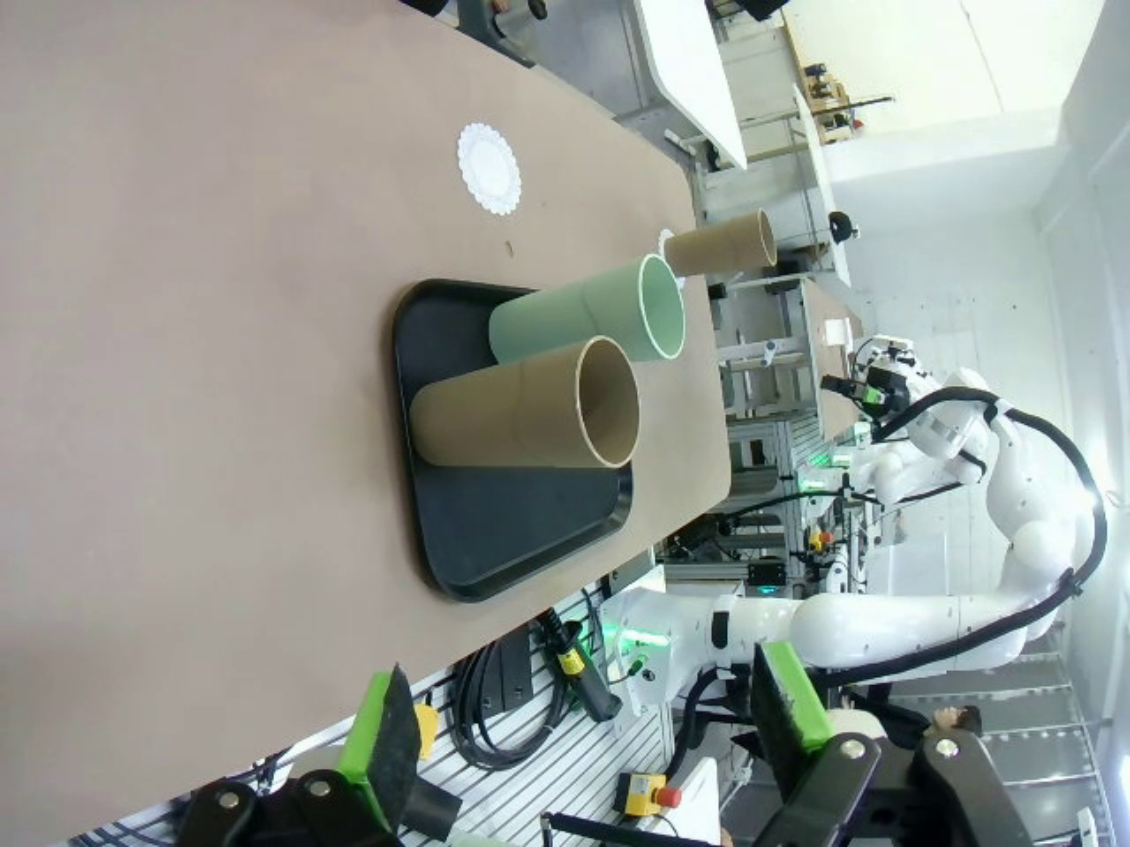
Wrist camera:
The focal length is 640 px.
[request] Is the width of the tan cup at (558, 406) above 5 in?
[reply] no
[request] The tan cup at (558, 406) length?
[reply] 6.6 in
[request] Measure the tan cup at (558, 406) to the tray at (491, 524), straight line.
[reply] 7.8 in
